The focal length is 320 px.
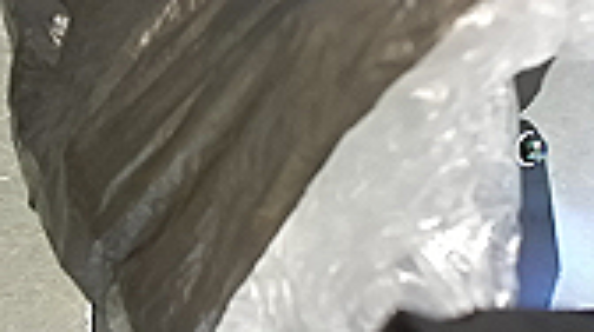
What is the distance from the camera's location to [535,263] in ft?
1.73

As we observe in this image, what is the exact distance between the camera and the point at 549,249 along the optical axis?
545 mm

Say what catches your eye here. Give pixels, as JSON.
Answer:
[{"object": "trash bag", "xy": [213, 132]}]

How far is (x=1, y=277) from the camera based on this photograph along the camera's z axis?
0.54 metres

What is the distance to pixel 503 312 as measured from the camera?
0.07m

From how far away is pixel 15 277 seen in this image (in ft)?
1.79

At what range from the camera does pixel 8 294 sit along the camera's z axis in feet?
1.79

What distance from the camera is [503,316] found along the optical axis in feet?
0.23

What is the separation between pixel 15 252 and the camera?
1.514 ft
